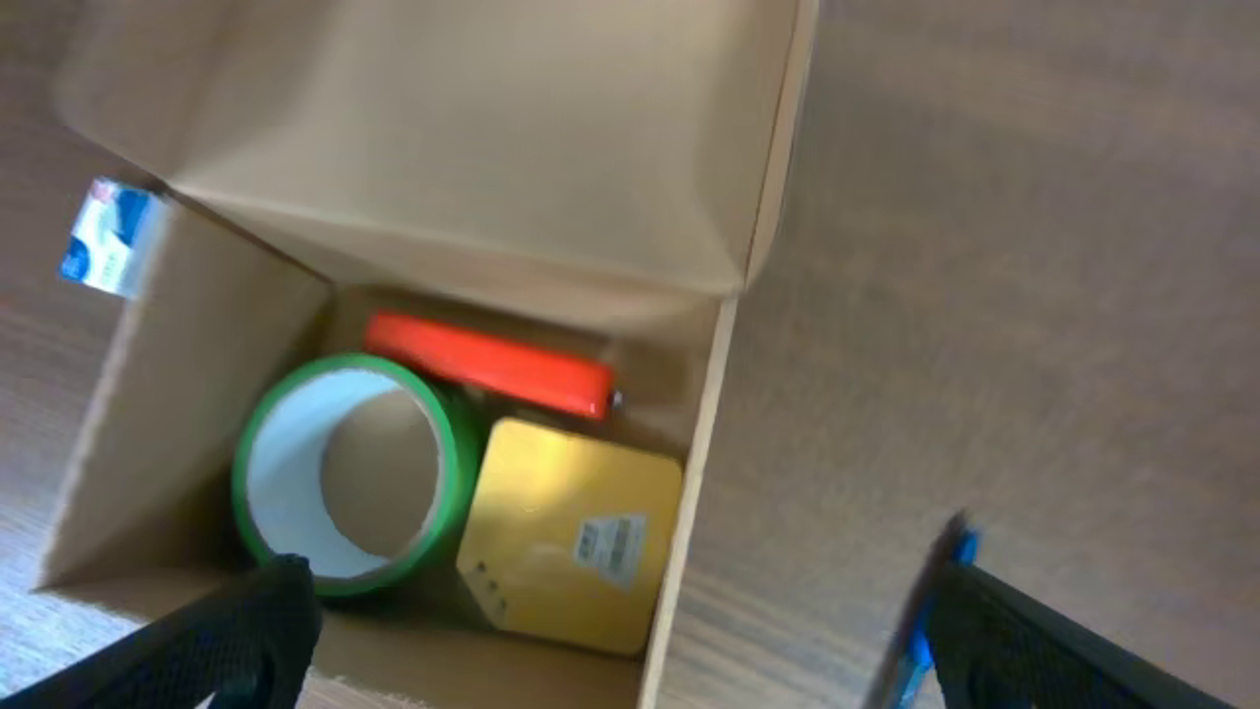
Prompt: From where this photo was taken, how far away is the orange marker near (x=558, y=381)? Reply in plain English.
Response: The orange marker near (x=558, y=381) sits about 10.2 inches away.

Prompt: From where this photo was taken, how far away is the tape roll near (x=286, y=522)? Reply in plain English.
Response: The tape roll near (x=286, y=522) sits about 10.1 inches away.

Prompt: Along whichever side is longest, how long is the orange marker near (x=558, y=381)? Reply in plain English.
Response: 4.1 inches, roughly.

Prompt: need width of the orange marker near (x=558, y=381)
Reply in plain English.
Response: My estimate is 0.8 inches.

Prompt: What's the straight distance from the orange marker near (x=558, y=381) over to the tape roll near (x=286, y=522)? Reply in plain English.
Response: That's roughly 4.9 inches.

